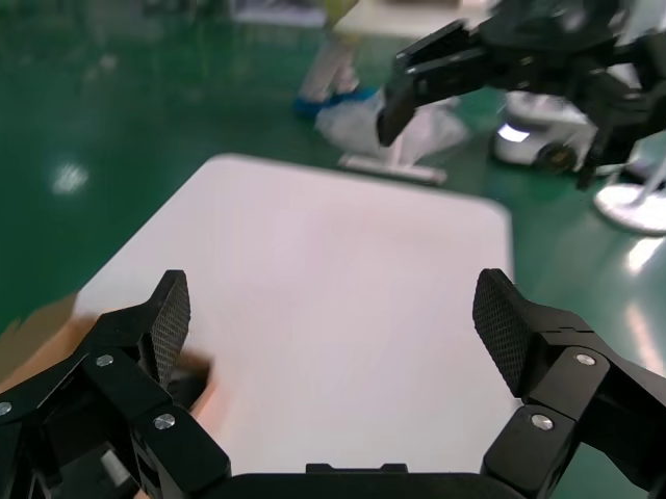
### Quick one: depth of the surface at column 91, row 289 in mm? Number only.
583

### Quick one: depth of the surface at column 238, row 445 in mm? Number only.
446

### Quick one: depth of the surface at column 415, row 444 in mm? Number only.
463

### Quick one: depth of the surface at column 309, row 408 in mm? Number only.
482

